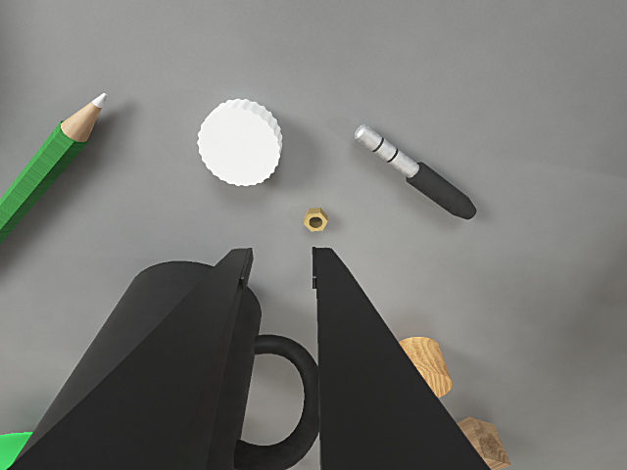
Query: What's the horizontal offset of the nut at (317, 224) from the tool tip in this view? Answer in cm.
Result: 1.3 cm right
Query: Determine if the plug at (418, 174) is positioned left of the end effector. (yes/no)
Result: no
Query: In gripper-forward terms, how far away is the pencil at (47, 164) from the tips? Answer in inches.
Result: 1.4 in
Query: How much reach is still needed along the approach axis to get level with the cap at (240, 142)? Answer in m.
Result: 0.031 m
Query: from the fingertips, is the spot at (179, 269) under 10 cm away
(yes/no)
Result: yes
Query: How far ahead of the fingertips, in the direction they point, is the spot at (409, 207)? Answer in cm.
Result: 4.4 cm
